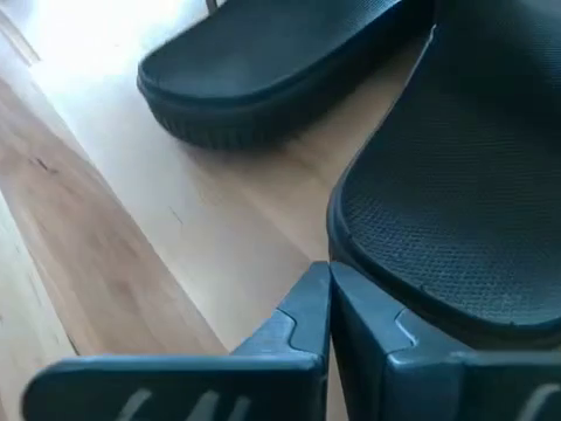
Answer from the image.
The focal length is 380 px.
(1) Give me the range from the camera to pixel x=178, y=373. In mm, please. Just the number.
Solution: 35
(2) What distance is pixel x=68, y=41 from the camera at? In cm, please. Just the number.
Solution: 27.3
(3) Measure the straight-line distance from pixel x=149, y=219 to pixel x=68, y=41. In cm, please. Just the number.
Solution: 18.5
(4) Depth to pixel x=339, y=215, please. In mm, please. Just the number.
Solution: 119
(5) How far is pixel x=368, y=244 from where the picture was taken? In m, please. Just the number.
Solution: 0.110
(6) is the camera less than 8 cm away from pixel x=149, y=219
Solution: No.
